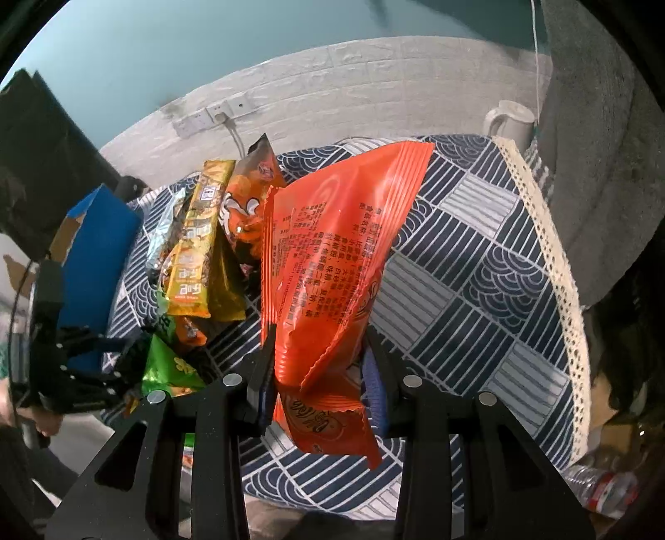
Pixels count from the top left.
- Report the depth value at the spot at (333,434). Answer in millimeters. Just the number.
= 98
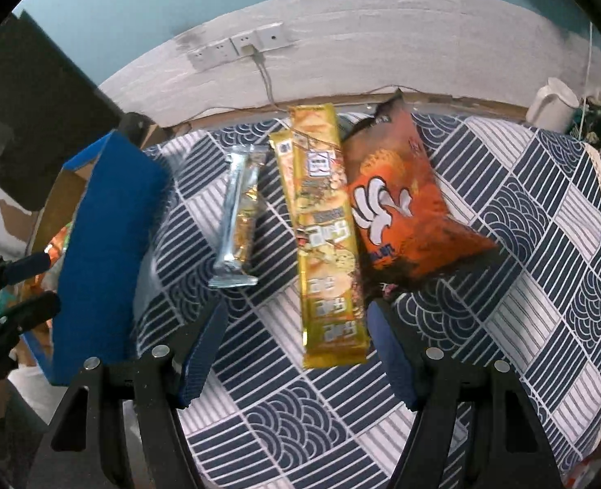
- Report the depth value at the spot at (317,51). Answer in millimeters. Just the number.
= 578
